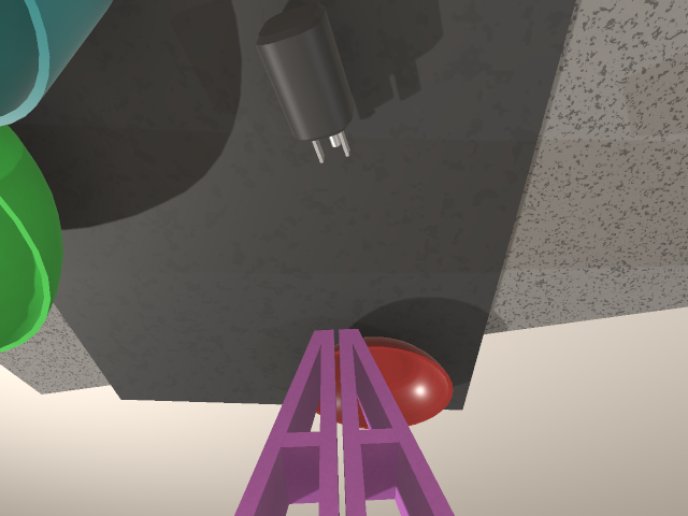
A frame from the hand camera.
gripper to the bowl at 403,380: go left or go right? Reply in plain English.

Pretty sure it's right.

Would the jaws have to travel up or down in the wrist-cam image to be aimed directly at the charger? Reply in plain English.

Up, in the camera frame.

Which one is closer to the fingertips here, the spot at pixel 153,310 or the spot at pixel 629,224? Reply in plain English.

Should be the spot at pixel 629,224.

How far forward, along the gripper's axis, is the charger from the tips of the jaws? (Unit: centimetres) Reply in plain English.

I'd say 11.6 cm.

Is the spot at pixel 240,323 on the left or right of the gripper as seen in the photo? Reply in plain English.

My answer: left.

